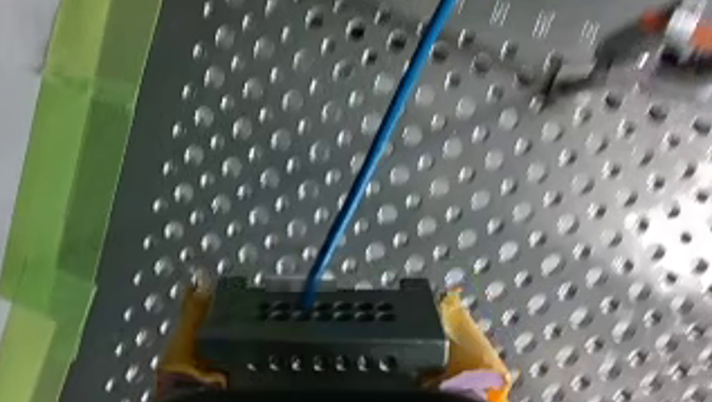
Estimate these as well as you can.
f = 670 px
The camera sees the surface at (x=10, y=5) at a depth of 332 millimetres.
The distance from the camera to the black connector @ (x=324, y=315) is 119 millimetres.
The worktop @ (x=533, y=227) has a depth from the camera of 322 millimetres.
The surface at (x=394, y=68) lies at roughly 321 millimetres from the camera.
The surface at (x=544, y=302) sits 328 millimetres from the camera.
